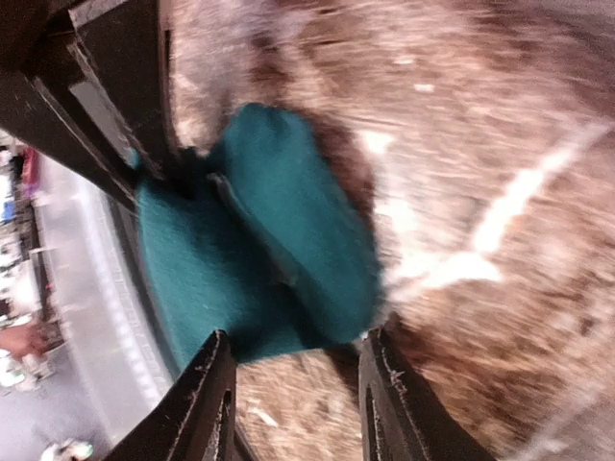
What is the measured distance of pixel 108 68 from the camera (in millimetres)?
58

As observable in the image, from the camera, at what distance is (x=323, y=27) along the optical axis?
88 millimetres

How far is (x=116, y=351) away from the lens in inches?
10.14

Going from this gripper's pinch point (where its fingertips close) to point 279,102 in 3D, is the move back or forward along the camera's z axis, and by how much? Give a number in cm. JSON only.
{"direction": "forward", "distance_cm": 2.3}

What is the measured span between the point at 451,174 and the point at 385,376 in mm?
48

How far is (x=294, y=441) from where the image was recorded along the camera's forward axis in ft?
0.398

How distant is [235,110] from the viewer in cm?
11.7

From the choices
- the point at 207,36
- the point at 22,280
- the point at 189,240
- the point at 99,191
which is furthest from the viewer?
the point at 22,280

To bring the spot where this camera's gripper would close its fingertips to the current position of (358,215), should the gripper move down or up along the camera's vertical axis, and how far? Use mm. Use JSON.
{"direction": "up", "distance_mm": 34}

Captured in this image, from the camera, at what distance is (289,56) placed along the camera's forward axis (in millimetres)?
98

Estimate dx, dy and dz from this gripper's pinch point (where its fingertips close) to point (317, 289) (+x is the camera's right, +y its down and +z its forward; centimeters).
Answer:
(0.4, -1.3, 1.2)

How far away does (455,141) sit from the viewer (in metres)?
0.070

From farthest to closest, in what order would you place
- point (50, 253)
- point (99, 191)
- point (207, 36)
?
1. point (50, 253)
2. point (99, 191)
3. point (207, 36)

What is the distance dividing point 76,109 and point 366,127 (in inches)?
3.10

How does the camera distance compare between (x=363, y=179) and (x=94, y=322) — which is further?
(x=94, y=322)

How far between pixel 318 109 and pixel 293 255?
0.145 ft

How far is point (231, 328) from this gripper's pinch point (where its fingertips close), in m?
0.022

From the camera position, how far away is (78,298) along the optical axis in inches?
13.57

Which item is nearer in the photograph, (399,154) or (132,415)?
(399,154)

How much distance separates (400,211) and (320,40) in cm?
5.7

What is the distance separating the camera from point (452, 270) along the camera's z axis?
0.075m

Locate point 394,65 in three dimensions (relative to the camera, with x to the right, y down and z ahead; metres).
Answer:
(0.025, -0.044, 0.077)

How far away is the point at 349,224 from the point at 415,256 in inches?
0.79

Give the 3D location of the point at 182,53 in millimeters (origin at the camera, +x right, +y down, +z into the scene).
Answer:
(-57, -87, 138)

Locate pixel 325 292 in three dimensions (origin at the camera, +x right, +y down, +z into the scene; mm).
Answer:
(8, 17, 92)

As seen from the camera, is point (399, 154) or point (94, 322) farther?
point (94, 322)

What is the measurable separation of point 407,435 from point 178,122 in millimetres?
151
